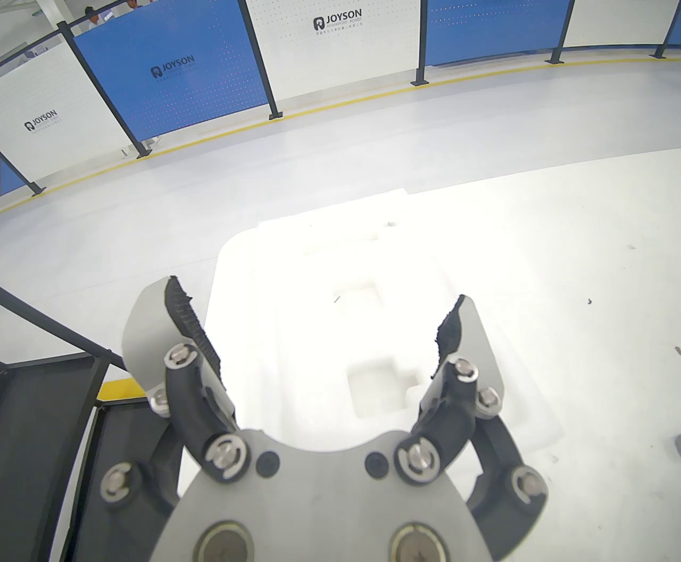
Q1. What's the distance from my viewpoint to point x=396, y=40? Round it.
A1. 2.1 meters

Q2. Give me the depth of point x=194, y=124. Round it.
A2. 2.4 meters

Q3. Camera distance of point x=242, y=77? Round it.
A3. 2.2 meters

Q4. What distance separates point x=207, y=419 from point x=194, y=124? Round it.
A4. 3.1 meters

